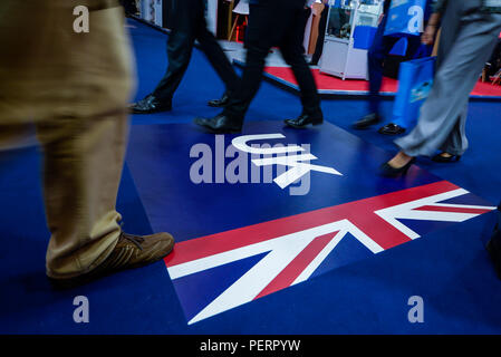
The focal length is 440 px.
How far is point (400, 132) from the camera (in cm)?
231.3
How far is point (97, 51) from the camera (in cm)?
87.2
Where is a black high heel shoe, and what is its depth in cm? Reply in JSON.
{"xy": [395, 171], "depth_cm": 173.7}
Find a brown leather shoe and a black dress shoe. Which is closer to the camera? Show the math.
Brown leather shoe: pixel (124, 257), depth ≈ 109.7 cm
Black dress shoe: pixel (220, 124), depth ≈ 202.4 cm
Comparison: 109.7 < 202.4
Answer: brown leather shoe
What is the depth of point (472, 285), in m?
1.178
